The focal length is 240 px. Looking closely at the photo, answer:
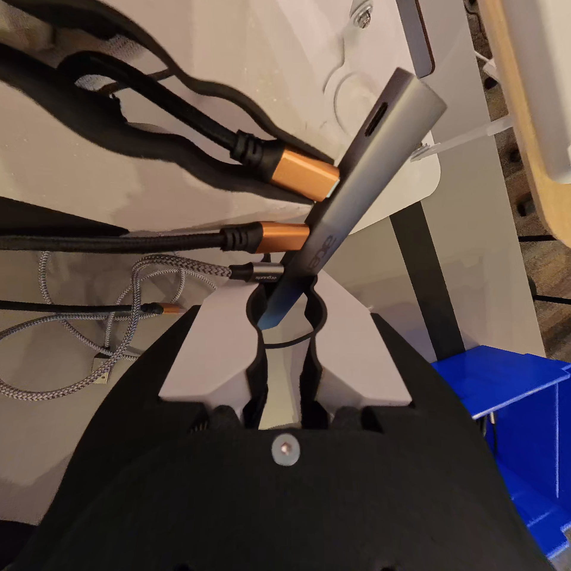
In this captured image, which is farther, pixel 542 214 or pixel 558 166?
pixel 542 214

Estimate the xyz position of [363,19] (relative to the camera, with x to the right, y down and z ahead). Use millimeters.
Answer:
(73, -248, 223)

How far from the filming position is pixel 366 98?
246 millimetres

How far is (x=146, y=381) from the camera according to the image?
67 mm

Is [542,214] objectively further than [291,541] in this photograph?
Yes

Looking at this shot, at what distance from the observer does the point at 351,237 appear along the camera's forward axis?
0.271 m

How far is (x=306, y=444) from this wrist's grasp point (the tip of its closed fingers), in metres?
0.113

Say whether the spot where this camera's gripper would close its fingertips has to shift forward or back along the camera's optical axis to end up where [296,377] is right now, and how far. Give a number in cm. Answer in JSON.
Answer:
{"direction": "forward", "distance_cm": 12.0}

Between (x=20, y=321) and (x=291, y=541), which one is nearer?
(x=291, y=541)

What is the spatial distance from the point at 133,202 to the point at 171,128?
0.200 metres

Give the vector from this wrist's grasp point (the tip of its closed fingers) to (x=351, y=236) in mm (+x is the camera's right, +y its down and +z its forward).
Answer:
(75, -41, 119)

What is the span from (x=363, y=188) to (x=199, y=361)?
79 millimetres

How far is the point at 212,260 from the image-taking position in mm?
235

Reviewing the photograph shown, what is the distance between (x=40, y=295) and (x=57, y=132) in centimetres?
22.2

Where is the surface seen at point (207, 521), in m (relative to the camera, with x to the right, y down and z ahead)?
(-0.013, 0.040, 0.040)

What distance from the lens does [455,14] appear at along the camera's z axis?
276 mm

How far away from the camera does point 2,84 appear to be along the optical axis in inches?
1.75

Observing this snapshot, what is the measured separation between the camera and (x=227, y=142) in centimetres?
6.5

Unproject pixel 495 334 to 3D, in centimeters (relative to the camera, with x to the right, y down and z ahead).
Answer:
(30.7, 7.2, 34.9)

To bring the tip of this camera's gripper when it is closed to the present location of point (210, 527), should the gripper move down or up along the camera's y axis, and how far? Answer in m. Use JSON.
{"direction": "down", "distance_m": 0.055}

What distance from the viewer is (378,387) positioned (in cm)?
6.6

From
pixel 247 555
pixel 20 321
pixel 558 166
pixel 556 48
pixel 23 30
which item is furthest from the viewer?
pixel 20 321

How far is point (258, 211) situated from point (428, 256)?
29.8 cm

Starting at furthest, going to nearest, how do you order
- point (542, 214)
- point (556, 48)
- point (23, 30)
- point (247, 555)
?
point (542, 214), point (556, 48), point (23, 30), point (247, 555)

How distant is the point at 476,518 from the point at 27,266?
29.4cm

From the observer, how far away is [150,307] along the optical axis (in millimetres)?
201

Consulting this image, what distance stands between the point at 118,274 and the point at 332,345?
0.216 meters
